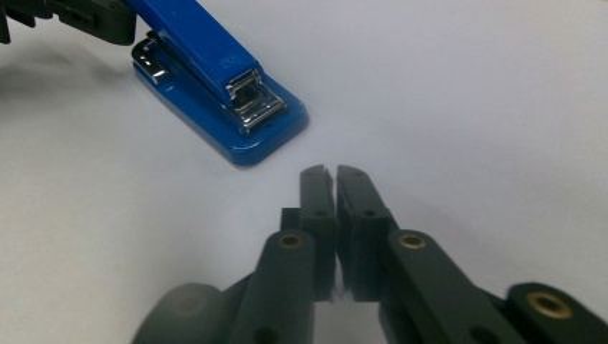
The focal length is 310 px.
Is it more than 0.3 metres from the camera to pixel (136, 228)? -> No
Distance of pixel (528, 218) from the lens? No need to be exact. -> 0.13 metres, roughly.
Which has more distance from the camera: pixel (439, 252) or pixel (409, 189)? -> Pixel (409, 189) is the farther one.
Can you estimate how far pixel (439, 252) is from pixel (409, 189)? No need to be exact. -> It comes to 0.08 metres.
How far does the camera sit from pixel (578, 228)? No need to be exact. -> Its depth is about 0.13 metres.
